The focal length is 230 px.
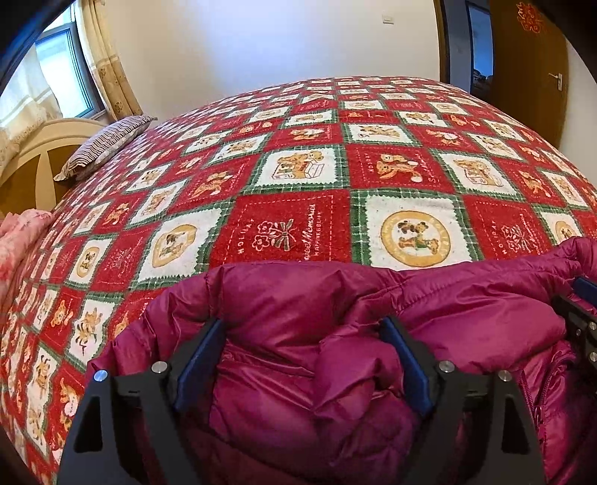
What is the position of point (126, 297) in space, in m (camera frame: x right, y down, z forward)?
(-0.153, 0.035, 0.157)

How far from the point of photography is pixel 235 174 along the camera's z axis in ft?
0.761

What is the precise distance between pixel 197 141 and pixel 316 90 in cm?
40.0

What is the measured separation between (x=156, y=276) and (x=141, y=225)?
0.371 ft

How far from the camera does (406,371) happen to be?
72 millimetres

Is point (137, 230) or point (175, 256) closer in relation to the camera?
point (175, 256)

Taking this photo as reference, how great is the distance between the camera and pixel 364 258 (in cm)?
13.5

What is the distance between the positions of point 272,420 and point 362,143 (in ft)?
0.867

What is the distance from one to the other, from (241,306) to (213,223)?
105 millimetres

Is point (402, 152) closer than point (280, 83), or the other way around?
point (402, 152)

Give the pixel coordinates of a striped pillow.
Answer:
(104,145)

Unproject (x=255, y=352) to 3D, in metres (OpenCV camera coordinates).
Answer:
(-0.021, 0.043, 0.096)

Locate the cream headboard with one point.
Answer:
(37, 149)

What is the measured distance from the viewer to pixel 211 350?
87mm

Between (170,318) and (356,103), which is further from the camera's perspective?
(356,103)

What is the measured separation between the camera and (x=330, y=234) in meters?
0.150

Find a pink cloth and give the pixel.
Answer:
[19, 231]

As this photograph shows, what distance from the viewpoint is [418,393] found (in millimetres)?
60

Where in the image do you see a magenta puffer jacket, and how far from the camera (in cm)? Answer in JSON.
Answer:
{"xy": [299, 298], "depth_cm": 9.5}

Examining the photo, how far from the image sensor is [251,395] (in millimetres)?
82

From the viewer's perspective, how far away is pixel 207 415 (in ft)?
0.248
